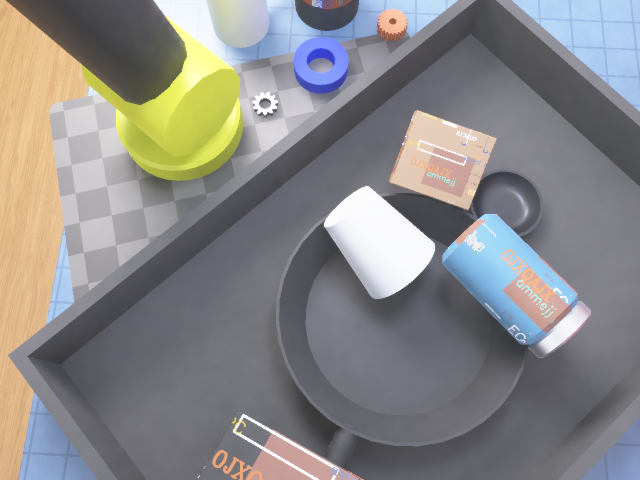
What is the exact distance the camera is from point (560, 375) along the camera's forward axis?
604 millimetres

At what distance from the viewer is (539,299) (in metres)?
0.514

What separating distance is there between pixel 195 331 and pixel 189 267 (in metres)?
0.067

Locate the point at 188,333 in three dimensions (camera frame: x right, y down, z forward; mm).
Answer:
(-132, 94, 616)

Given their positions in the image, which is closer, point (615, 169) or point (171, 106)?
point (171, 106)

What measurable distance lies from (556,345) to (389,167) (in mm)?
259

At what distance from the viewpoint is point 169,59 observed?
0.513 meters

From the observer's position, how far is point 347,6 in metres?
0.691

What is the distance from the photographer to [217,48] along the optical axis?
0.715m

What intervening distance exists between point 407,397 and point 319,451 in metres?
0.099

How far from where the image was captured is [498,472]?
0.578 meters

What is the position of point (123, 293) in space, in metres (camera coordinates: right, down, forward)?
(-0.186, 0.051, 0.582)

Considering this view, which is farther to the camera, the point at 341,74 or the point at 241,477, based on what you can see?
the point at 341,74

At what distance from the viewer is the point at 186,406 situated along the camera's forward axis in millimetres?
596

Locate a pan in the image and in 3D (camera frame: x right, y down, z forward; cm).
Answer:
(395, 343), at (7.5, 10.3, 60.9)

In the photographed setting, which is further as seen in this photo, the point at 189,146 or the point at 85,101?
the point at 85,101

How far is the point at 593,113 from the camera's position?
64.2 centimetres

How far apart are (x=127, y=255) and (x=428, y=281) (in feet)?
1.029
